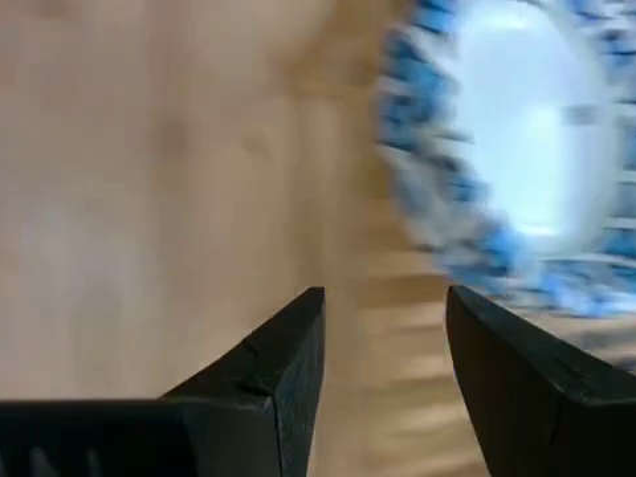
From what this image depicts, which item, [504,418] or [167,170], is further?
[167,170]

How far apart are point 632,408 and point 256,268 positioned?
21.3cm

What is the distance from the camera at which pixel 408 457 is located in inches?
8.97

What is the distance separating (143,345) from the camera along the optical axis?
230 mm

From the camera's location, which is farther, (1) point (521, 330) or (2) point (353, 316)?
(2) point (353, 316)

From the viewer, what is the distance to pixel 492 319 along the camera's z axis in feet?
0.273

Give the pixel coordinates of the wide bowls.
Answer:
(557, 146)

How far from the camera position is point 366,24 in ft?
0.793

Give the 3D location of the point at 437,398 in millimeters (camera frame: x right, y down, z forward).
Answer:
(67, 89, 235)

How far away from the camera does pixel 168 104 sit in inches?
9.33

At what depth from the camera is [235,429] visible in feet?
0.140

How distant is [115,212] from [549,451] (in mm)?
221

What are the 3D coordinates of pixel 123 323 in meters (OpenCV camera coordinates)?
(-0.098, 0.044, 0.228)

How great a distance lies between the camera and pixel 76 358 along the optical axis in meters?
0.221

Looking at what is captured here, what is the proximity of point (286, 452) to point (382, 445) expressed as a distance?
0.180 meters

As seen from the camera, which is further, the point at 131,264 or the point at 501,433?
the point at 131,264

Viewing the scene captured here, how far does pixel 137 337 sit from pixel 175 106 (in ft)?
0.404

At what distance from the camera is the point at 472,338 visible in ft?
0.289
